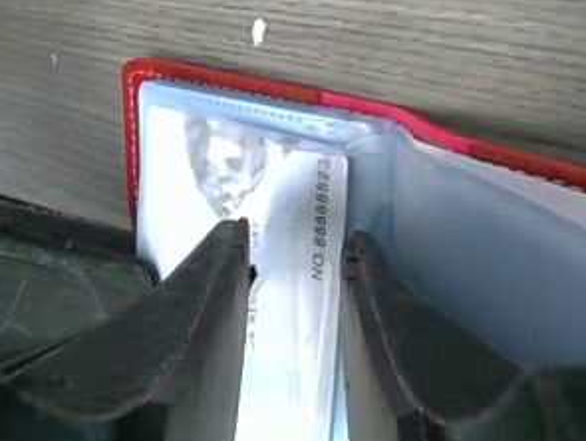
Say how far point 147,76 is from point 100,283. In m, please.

They're about 0.052 metres apart.

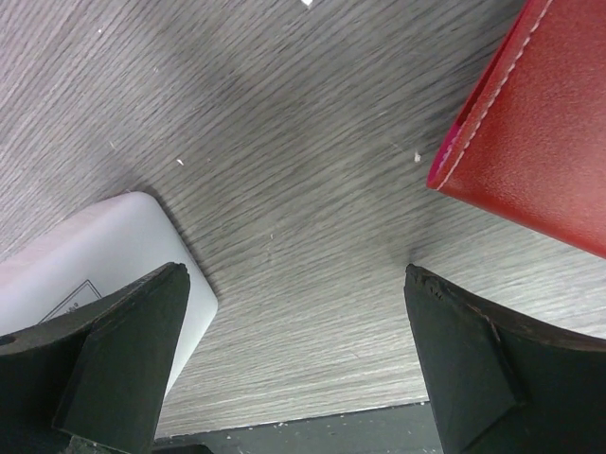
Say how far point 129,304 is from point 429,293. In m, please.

They're about 0.091 metres apart.

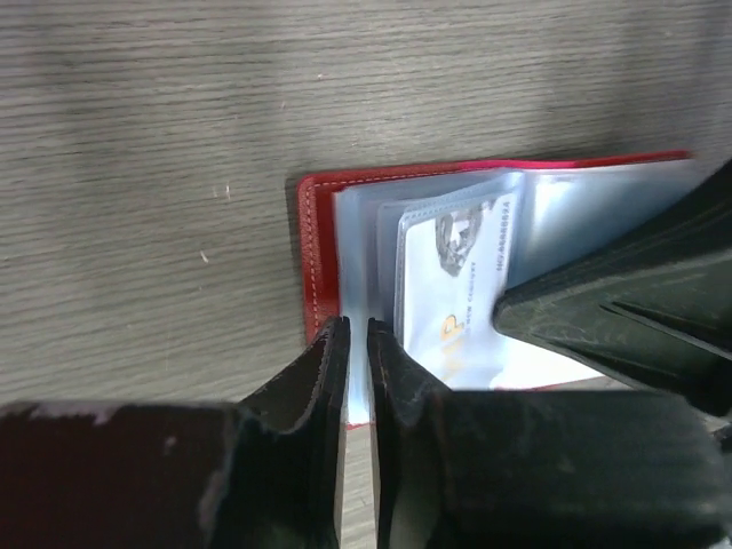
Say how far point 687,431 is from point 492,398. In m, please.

They're about 0.014 metres apart.

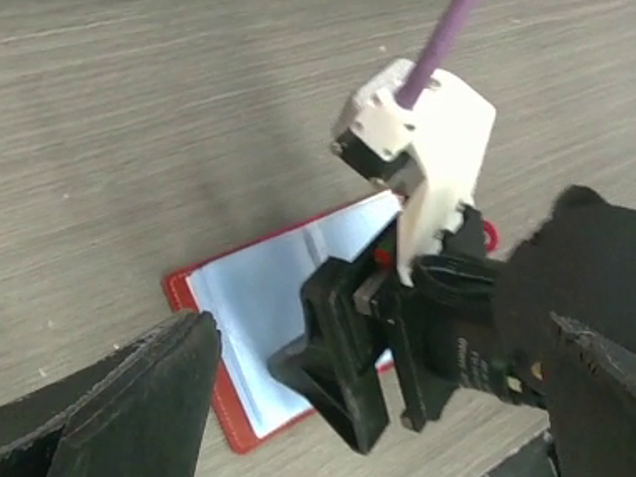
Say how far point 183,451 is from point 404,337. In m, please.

They're about 0.142 metres apart.

